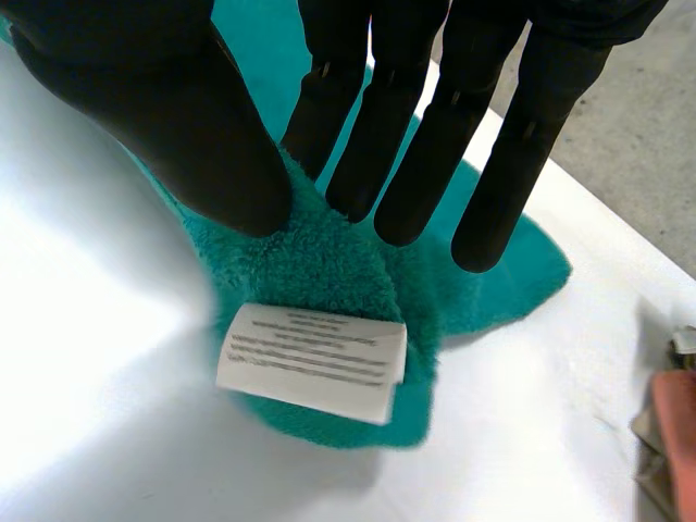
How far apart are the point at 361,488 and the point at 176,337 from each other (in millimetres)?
96

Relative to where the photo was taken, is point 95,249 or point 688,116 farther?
point 688,116

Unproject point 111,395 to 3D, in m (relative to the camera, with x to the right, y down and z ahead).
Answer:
(-0.082, 0.049, 0.150)

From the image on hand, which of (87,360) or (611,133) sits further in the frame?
(611,133)

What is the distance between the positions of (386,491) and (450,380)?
73 millimetres

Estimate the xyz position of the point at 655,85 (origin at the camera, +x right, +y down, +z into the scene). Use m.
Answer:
(0.368, -0.204, 0.503)

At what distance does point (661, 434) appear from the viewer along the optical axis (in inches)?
10.24

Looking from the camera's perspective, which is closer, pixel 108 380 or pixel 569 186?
pixel 108 380

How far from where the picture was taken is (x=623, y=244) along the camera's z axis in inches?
19.55

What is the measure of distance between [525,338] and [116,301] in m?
0.240

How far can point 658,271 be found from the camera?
486 millimetres

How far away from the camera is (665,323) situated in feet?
1.292

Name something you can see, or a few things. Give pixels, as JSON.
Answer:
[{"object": "white label", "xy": [313, 361]}]

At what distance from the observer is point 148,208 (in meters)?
0.205

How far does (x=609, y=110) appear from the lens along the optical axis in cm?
53.8

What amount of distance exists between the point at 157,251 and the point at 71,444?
85 millimetres

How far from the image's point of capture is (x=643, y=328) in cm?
36.6

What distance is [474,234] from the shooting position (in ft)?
0.423
